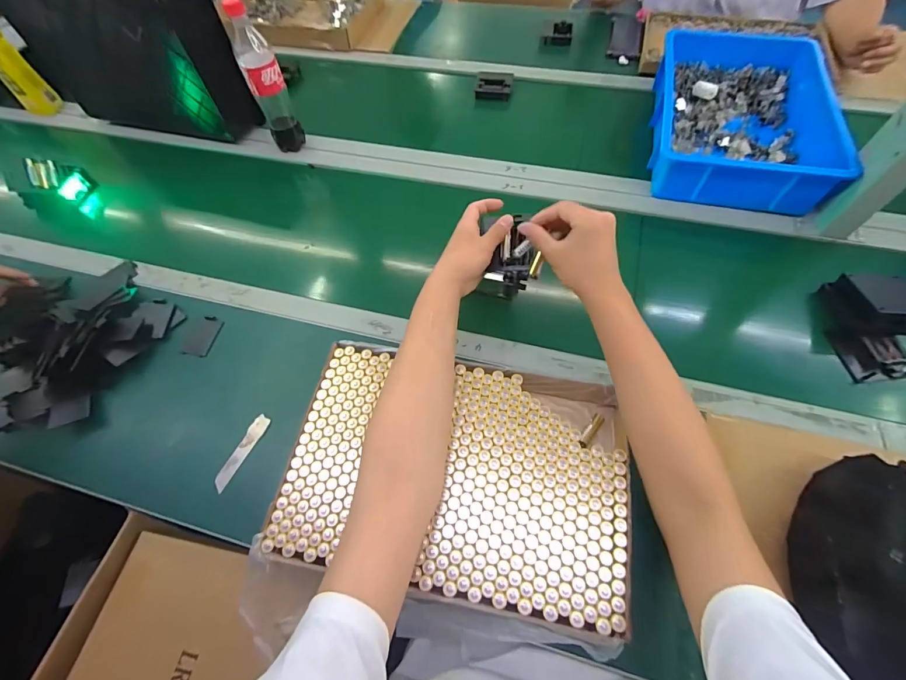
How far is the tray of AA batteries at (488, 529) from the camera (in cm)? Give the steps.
Endpoints: (294, 443), (630, 527)
Physical size: about 40.9 cm
Size in the image = sqrt((630 - 294)^2 + (527 - 443)^2) = 346 px
Focal length: about 390 px
Distance from the camera = focal length * physical size / size in the image = 390 * 40.9 / 346 = 46.1 cm
